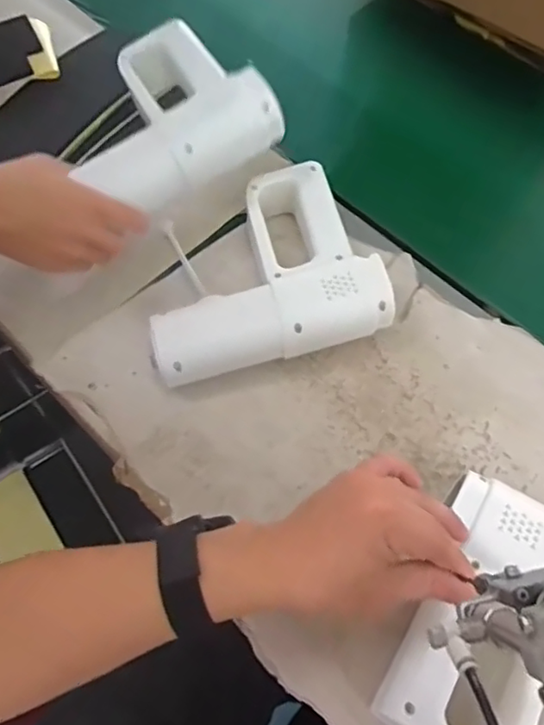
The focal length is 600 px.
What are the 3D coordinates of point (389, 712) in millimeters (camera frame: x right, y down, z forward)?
(73, 215, 384)

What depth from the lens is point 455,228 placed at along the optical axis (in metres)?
0.92

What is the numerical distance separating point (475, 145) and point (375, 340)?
50.0 cm

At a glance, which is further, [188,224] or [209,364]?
[188,224]

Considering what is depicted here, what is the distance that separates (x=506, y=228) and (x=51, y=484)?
3.171 feet

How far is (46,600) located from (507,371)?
0.42 meters

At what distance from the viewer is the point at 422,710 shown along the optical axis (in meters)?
0.38

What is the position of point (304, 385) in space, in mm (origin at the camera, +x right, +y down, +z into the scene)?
(29, 20, 534)

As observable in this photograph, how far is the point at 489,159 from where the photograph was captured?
0.88m

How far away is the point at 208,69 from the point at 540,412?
1.445ft

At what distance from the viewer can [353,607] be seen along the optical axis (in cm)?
34.7

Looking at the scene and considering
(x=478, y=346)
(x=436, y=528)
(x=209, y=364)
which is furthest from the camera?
(x=478, y=346)

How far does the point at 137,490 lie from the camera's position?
0.49 metres

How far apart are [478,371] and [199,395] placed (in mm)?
253

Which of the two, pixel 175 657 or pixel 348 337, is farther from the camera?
pixel 175 657

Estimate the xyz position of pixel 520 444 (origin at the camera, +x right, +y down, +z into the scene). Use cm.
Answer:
(21.6, 7.0, 52.4)

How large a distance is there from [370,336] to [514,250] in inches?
17.51

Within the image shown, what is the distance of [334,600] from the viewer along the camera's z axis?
0.34m

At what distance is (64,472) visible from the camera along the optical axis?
1.22 metres

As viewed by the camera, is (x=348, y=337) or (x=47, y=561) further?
(x=348, y=337)

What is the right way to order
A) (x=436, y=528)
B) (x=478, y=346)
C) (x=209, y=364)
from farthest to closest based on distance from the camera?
1. (x=478, y=346)
2. (x=209, y=364)
3. (x=436, y=528)

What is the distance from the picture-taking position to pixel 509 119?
33.45 inches

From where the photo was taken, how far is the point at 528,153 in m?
0.85
